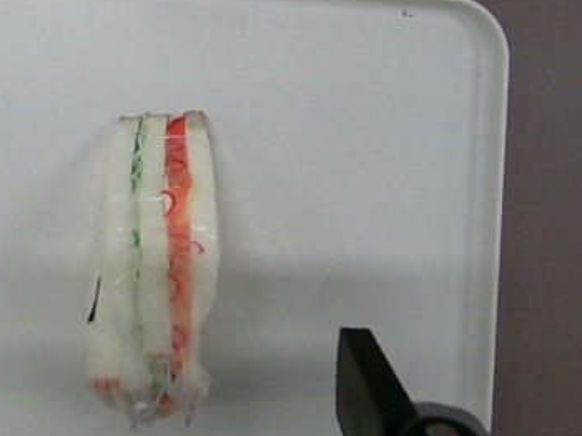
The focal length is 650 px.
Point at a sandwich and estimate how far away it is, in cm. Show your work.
Location: (153, 262)
Edges: (139, 424), (170, 116)
Apparent size = sqrt((170 - 139)^2 + (424 - 116)^2) = 310 px
Real size ≈ 14.8 cm
Distance from the camera = focal length * real size / apparent size = 650 * 14.8 / 310 = 31.0 cm
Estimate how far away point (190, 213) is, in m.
0.30
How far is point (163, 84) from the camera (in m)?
0.34
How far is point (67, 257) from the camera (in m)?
0.34
